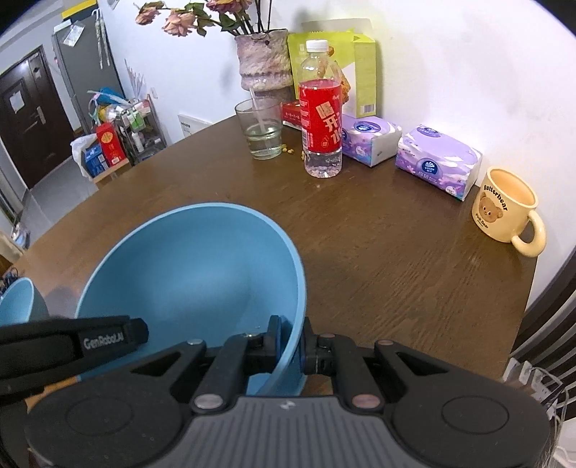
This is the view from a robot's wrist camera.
farthest of the point at (264, 361) and the point at (466, 115):
the point at (466, 115)
camera range to the point at (212, 223):
166 millimetres
less depth (the point at (91, 214) vs the point at (238, 302)):
the point at (238, 302)
the point at (278, 130) distance to camera:
452 millimetres
measured depth of the point at (179, 330):
178 millimetres
